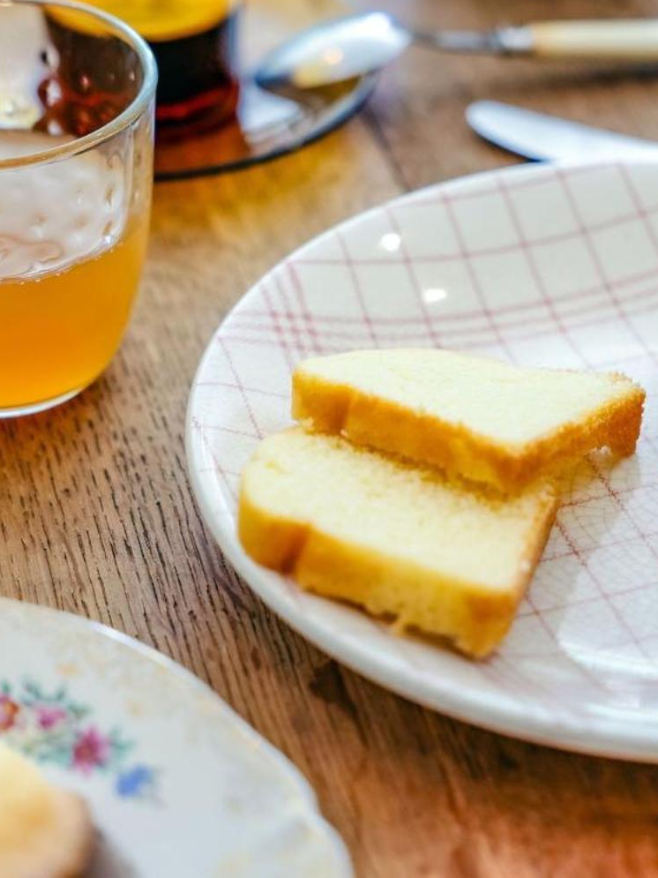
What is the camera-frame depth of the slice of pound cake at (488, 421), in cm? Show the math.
Opposite edges: (291, 394), (636, 445)
Actual span parallel to the image plane ≈ 7.4 cm
Span in the image = √((636 - 291)² + (445 - 394)²) = 349 px
Focal length ≈ 2260 px
Distance from the camera = focal length × actual span / span in the image = 2260 × 7.4 / 349 = 47.9 cm
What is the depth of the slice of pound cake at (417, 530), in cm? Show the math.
Opposite edges: (236, 510), (533, 574)
Actual span parallel to the image plane ≈ 6.0 cm
Span in the image = √((533 - 236)² + (574 - 510)²) = 304 px
Distance from the camera = focal length × actual span / span in the image = 2260 × 6.0 / 304 = 44.6 cm
